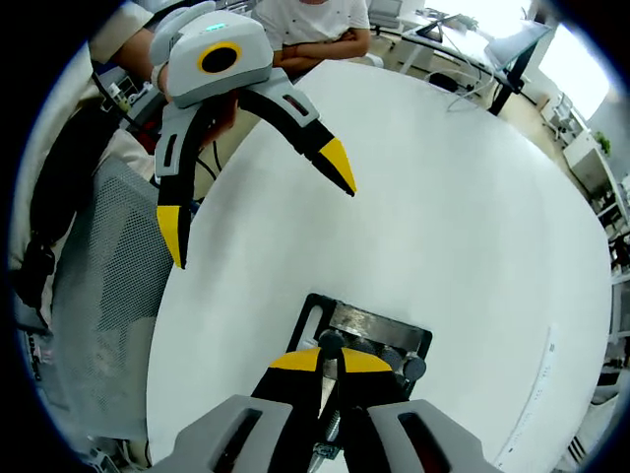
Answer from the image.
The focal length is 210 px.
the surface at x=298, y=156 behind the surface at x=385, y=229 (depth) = 3 centimeters.
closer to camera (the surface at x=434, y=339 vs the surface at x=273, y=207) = The surface at x=434, y=339.
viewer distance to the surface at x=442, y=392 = 16 centimeters.
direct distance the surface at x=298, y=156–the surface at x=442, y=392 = 34 centimeters.
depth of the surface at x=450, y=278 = 20 centimeters.
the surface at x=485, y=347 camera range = 17 centimeters.
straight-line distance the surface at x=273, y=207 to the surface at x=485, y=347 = 31 centimeters.
